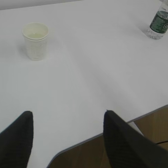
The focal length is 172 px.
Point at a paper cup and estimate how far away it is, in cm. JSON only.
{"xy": [36, 41], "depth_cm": 44.2}
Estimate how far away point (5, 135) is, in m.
0.089
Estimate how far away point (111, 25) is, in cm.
66.8
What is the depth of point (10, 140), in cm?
8.5
